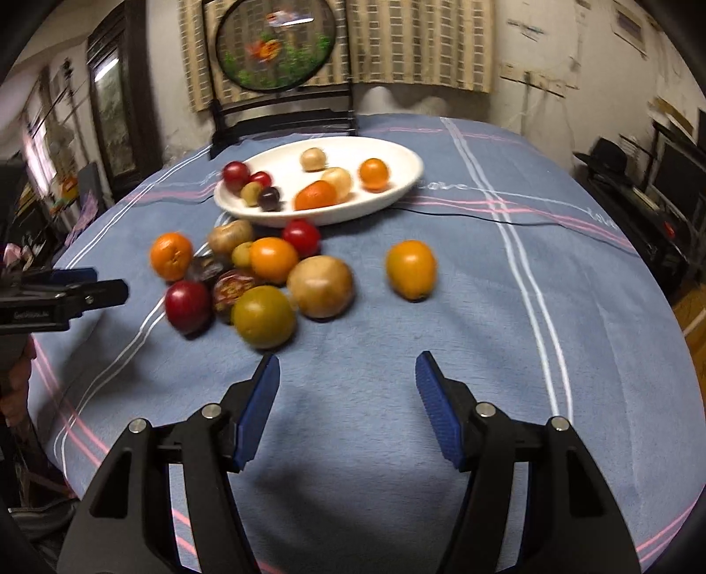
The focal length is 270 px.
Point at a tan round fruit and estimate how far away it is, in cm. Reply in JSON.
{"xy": [320, 284], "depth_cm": 16.8}
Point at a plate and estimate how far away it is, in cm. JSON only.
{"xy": [347, 152], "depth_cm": 38.5}
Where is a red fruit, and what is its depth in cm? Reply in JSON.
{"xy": [187, 300], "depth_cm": 16.2}
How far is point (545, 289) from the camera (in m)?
0.18
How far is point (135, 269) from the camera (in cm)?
24.5
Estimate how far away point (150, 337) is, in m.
0.18
